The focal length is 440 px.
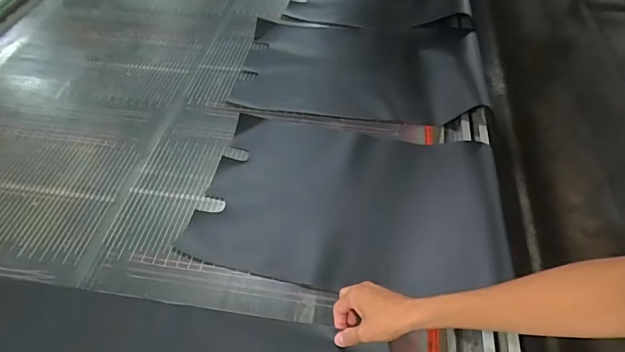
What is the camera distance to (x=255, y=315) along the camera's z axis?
65.2 cm

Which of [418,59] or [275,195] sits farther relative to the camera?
[418,59]

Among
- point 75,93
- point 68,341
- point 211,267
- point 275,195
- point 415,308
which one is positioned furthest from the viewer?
point 75,93

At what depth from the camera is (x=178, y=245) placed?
0.721 metres

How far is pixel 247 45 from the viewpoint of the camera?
1.080 metres

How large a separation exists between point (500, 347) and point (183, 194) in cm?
56.3

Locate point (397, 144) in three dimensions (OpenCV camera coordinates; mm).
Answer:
(168, -63, 871)

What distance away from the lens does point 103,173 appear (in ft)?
2.723

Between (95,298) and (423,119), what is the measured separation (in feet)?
2.519

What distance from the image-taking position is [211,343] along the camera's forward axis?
0.589 m

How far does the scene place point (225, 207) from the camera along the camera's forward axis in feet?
2.529

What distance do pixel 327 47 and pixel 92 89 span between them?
0.559 metres

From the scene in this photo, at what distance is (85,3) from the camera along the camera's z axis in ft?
4.122

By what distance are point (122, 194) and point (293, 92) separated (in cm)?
42.5

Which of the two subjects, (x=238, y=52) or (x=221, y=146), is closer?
(x=221, y=146)

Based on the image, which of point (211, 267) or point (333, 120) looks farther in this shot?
point (333, 120)

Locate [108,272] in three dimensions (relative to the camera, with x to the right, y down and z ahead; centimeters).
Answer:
(-32.3, 15.2, 69.4)

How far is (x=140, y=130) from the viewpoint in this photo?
894mm

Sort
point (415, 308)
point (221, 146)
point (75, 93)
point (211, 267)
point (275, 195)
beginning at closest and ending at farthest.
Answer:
point (415, 308)
point (211, 267)
point (275, 195)
point (221, 146)
point (75, 93)

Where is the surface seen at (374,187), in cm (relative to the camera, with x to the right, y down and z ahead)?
(11.0, 2.0, 77.4)

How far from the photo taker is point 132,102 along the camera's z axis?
95.9 cm

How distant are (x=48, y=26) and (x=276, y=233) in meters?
0.956

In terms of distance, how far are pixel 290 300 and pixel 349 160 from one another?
0.931 feet
